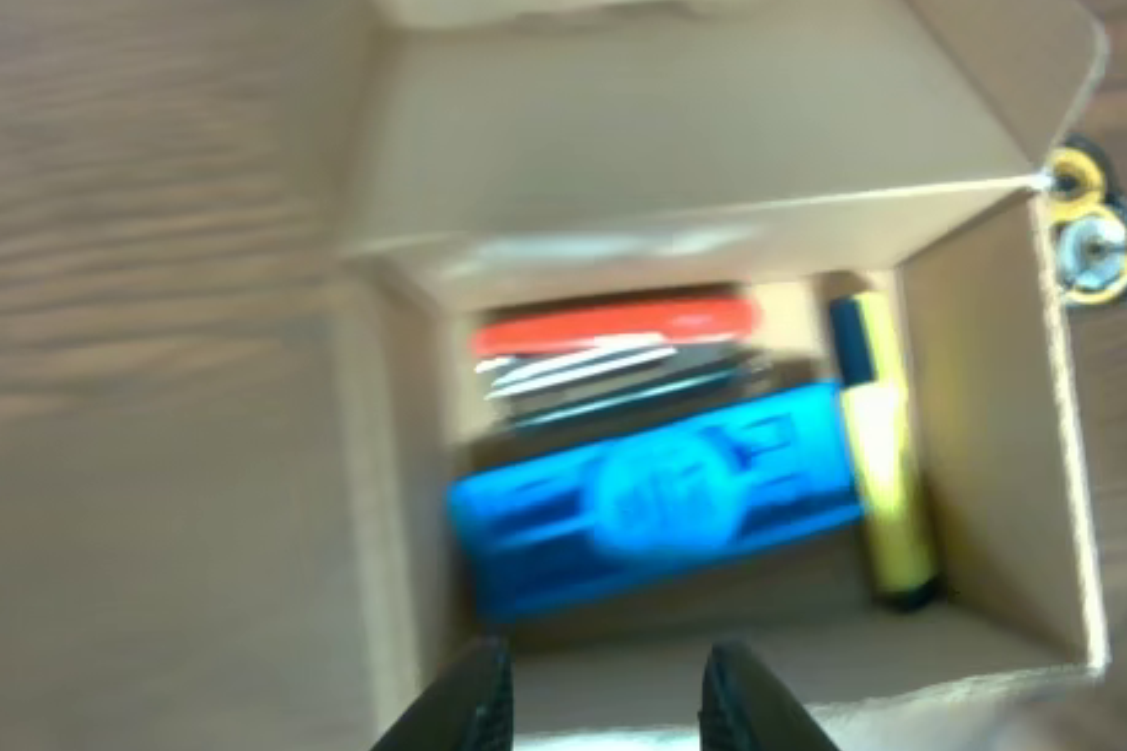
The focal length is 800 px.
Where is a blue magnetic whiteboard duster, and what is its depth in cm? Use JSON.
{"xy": [634, 509], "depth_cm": 28.2}
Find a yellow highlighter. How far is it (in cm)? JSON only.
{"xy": [865, 332], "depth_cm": 29.3}
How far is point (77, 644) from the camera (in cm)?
30.8
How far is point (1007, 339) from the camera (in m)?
0.24
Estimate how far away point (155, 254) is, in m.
0.31
